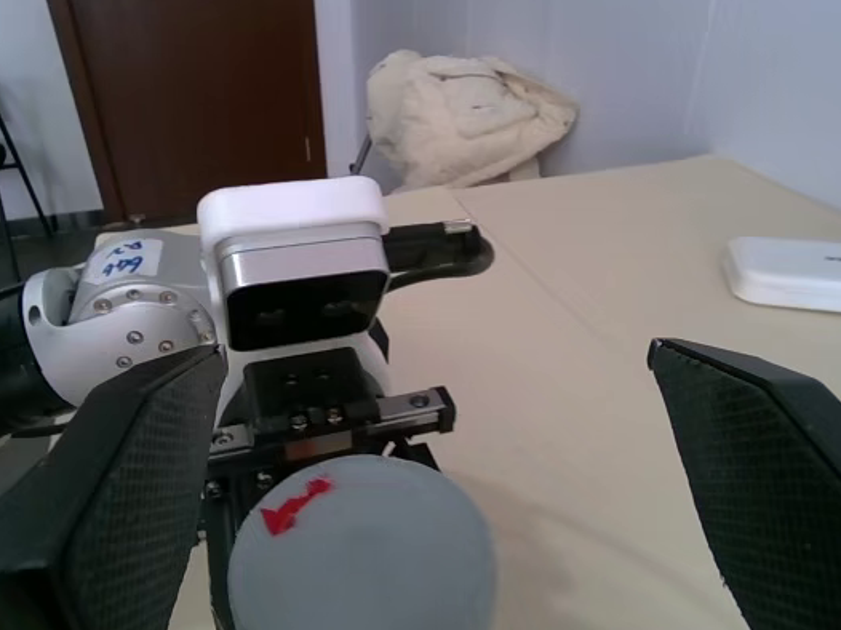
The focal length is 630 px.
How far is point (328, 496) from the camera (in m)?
0.124
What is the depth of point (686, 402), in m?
0.092
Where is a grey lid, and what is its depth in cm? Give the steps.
Position in the image: (366, 600)
Endpoints: (229, 576), (494, 576)
Apparent size = 494 − 229 = 265 px
Actual size ≈ 4.7 cm
Distance from the camera = focal length × actual size / apparent size = 630 × 4.7 / 265 = 11.2 cm
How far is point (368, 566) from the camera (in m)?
0.110
